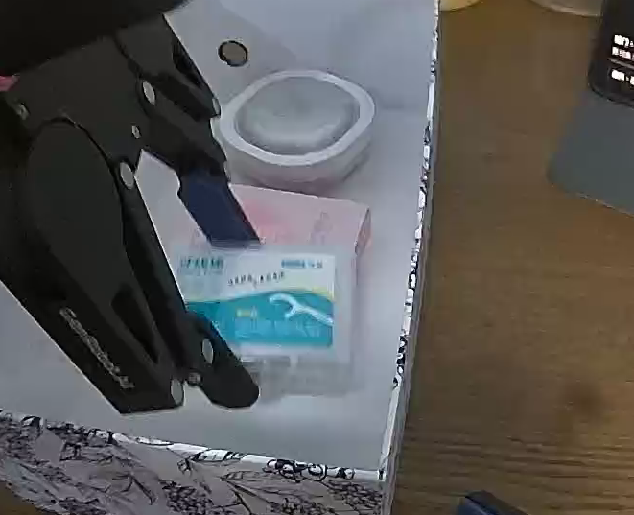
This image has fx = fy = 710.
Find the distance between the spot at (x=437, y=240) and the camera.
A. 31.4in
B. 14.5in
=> B. 14.5in
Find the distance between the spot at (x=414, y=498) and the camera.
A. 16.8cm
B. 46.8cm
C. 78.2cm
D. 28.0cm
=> D. 28.0cm
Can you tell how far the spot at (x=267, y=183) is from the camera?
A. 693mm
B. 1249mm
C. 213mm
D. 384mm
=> D. 384mm
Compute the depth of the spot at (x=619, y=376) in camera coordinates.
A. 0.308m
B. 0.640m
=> A. 0.308m
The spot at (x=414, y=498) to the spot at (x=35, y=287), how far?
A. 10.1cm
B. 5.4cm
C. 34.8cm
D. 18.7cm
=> D. 18.7cm
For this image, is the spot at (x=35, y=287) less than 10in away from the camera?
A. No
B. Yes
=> B. Yes
